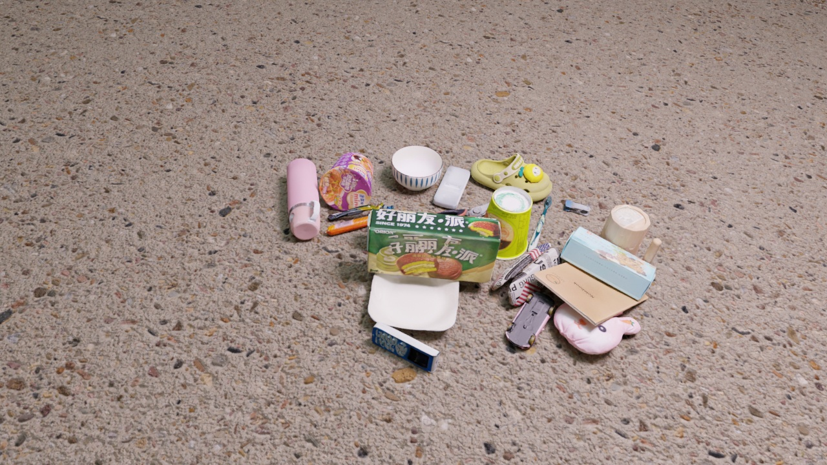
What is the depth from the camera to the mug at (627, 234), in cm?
120.3
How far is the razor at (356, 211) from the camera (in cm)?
125.2
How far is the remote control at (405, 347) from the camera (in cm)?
102.0
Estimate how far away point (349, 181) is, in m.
1.233
